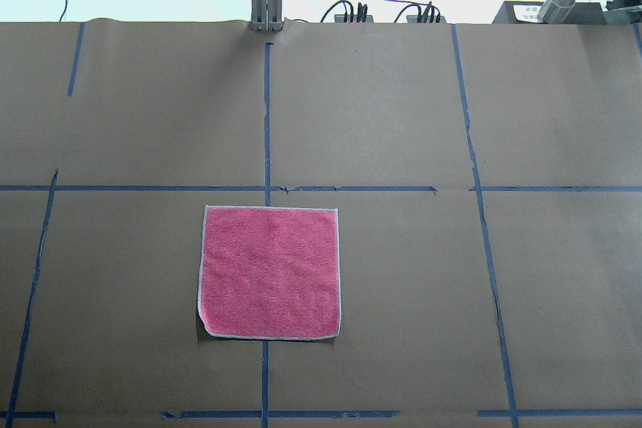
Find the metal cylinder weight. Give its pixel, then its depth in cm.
(552, 11), 107.7 cm
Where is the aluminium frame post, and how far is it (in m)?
(266, 14), 0.990 m
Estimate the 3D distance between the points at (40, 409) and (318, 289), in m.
0.487
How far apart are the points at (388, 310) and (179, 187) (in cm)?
44.1
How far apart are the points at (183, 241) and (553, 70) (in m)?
0.838
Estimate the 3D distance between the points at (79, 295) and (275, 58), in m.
0.617
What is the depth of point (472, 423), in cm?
75.4
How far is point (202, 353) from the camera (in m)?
0.789
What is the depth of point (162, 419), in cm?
75.6
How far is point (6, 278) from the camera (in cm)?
82.8
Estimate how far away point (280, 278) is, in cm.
82.9
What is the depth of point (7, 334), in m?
0.797
